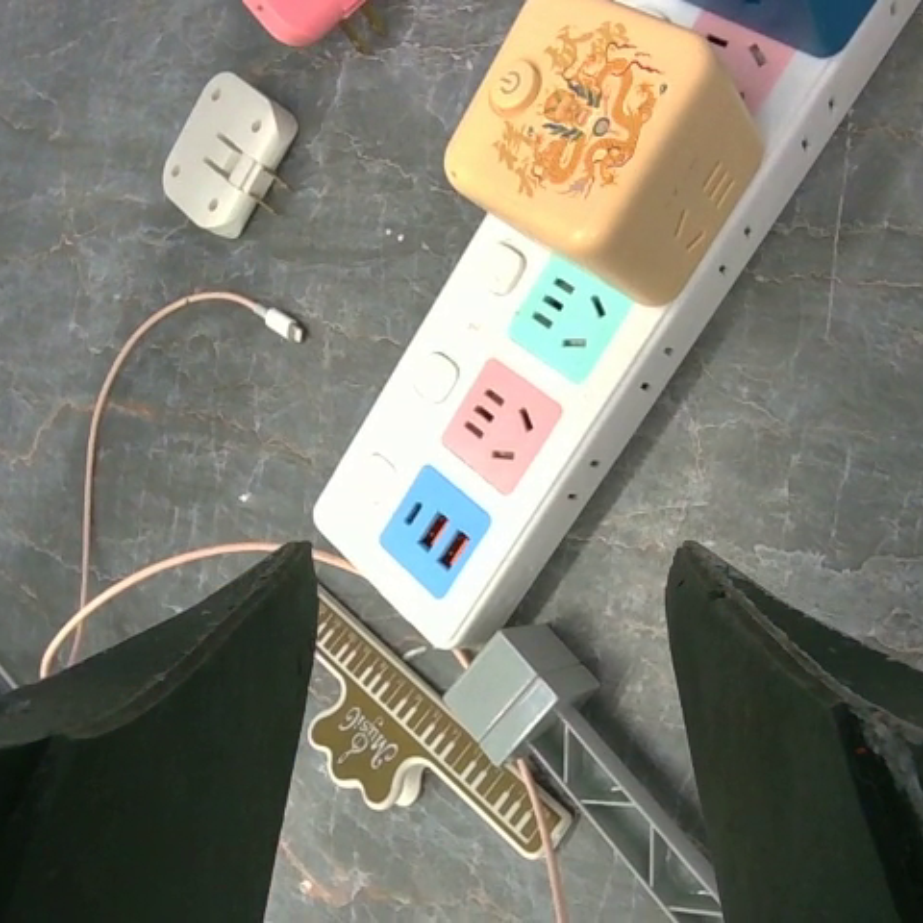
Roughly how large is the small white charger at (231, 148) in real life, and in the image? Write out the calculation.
Real size ≈ 6.5 cm
Edges: (193, 222), (260, 92)
Size in the image = √((260 - 193)² + (222 - 92)²) = 146 px
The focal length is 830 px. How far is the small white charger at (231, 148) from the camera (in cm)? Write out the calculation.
Distance = focal length × real size / size in the image = 830 × 6.5 / 146 = 37.0 cm
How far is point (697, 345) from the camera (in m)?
0.27
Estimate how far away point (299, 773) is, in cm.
33.7
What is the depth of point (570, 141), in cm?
19.6
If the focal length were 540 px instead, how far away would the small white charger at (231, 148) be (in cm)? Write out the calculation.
Distance = focal length × real size / size in the image = 540 × 6.5 / 146 = 24.0 cm
